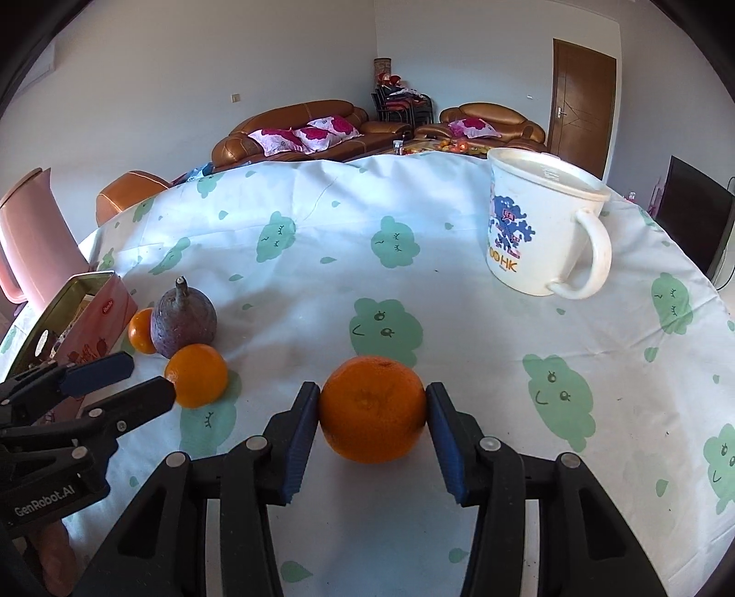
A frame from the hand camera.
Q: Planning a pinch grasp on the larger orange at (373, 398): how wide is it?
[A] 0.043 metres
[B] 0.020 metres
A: A
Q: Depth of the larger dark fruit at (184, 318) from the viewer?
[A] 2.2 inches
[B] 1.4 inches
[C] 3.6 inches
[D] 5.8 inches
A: D
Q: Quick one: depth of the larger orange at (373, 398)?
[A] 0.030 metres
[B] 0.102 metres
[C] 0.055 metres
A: B
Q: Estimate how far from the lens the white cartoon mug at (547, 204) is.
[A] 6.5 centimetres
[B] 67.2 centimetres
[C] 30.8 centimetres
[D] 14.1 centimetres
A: D
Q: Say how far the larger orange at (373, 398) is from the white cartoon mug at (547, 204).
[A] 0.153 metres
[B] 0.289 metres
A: A
